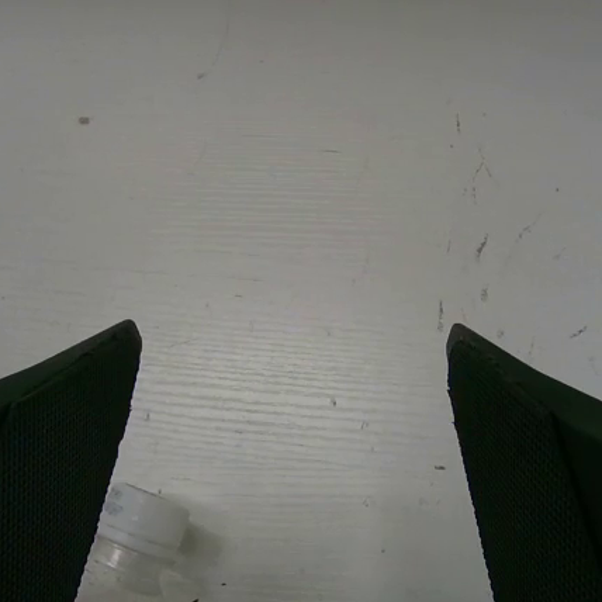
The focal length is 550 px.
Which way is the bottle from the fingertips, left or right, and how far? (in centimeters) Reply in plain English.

Should be 5.4 cm to the left.

